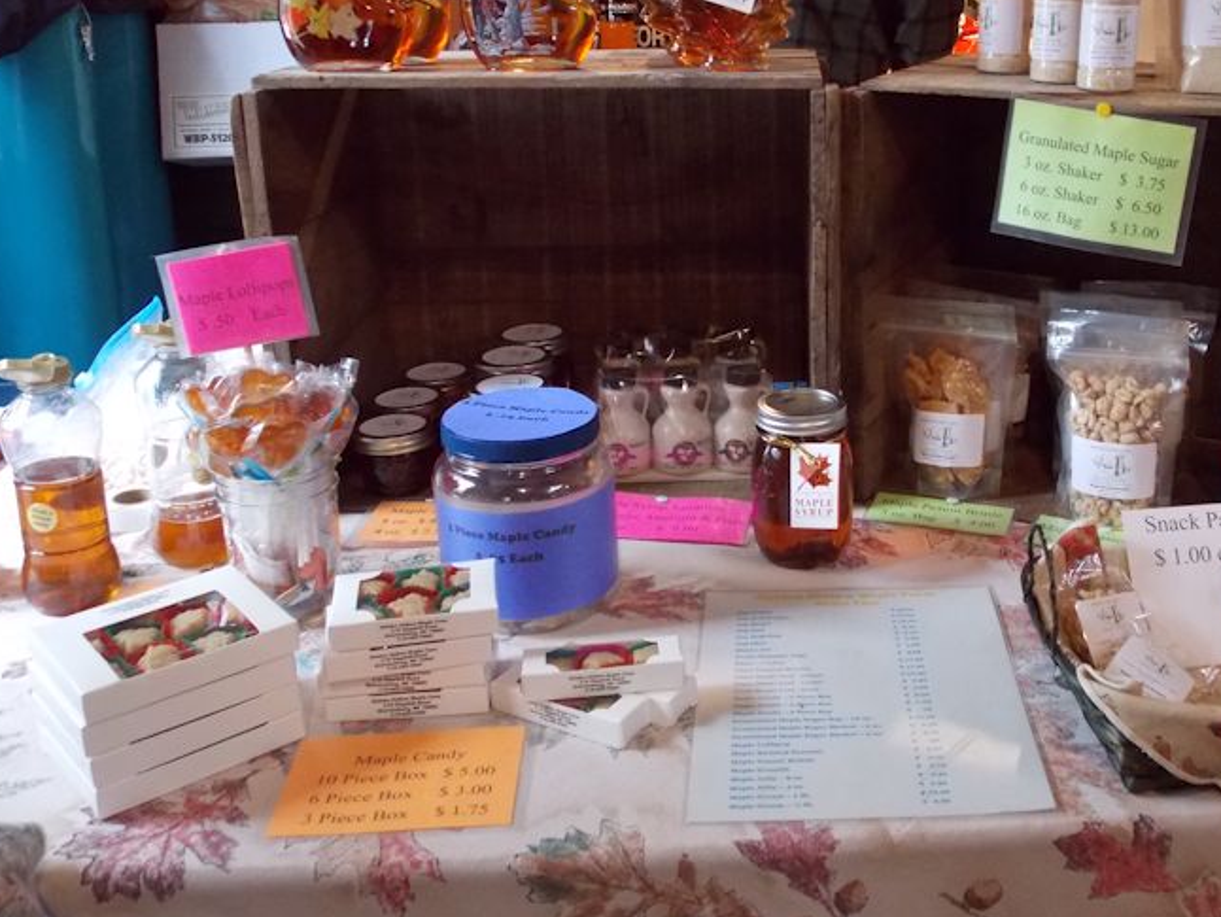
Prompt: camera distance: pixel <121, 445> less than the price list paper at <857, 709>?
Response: No

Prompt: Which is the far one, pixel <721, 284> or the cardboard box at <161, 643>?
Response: Pixel <721, 284> is the farther one.

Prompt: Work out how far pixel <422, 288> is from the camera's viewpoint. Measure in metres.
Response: The depth is 1.87 m.

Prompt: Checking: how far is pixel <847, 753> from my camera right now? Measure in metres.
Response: Close to 1.26 m.

